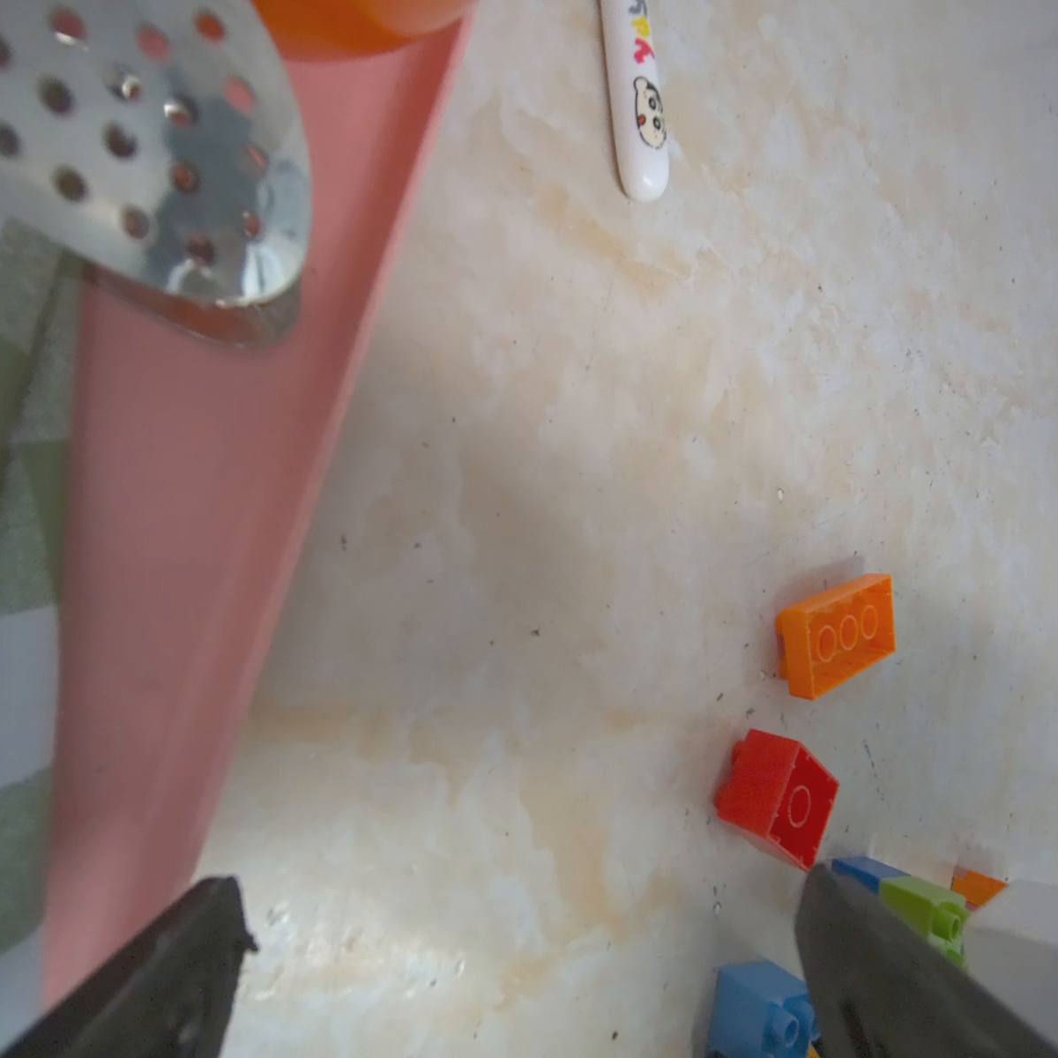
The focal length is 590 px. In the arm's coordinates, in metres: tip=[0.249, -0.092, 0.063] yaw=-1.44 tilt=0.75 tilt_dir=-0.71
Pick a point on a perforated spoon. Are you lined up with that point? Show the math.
Perforated spoon: at (119, 139)
Going straight down, the gripper lands at: (378, 792)
Gap right in the image ≈ -0.052 m
Gap up in the image ≈ 0.092 m
Image right, in the arm's axes = (cos(yaw), sin(yaw)) = (cos(-1.44), sin(-1.44)) = (0.130, -0.991)
Image up, in the arm's axes = (-sin(yaw), cos(yaw)) = (0.991, 0.130)
Move = gap right * image right + gap up * image up = -0.052 * (0.130, -0.991) + 0.092 * (0.991, 0.130) = (0.084, 0.063) m
New position = tip + move = (0.249, -0.092) + (0.084, 0.063) = (0.333, -0.029) m
Length of the move = sqrt(0.084^2 + 0.063^2) = 0.105 m
Lined up (within 0.02 m)? 0.105 >= 0.02, so no
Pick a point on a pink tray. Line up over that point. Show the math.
Pink tray: at (211, 515)
Going straight down, the gripper lands at: (378, 792)
Gap right in the image ≈ -0.036 m
Gap up in the image ≈ 0.058 m
Image right, in the arm's axes = (cos(yaw), sin(yaw)) = (cos(-1.44), sin(-1.44)) = (0.130, -0.991)
Image up, in the arm's axes = (-sin(yaw), cos(yaw)) = (0.991, 0.130)
Move = gap right * image right + gap up * image up = -0.036 * (0.130, -0.991) + 0.058 * (0.991, 0.130) = (0.053, 0.043) m
New position = tip + move = (0.249, -0.092) + (0.053, 0.043) = (0.302, -0.049) m
Length of the move = sqrt(0.053^2 + 0.043^2) = 0.068 m
Lined up to begin with (within 0.02 m)? 0.068 >= 0.02, so no
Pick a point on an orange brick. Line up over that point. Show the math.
Orange brick: at (837, 634)
Going straight down, the gripper lands at: (378, 792)
Gap right in the image ≈ 0.178 m
Gap up in the image ≈ 0.024 m
Image right, in the arm's axes = (cos(yaw), sin(yaw)) = (cos(-1.44), sin(-1.44)) = (0.130, -0.991)
Image up, in the arm's axes = (-sin(yaw), cos(yaw)) = (0.991, 0.130)
Move = gap right * image right + gap up * image up = 0.178 * (0.130, -0.991) + 0.024 * (0.991, 0.130) = (0.047, -0.173) m
New position = tip + move = (0.249, -0.092) + (0.047, -0.173) = (0.296, -0.265) m
Length of the move = sqrt(0.047^2 + (-0.173)^2) = 0.179 m
Lined up to begin with (within 0.02 m)? 0.179 >= 0.02, so no
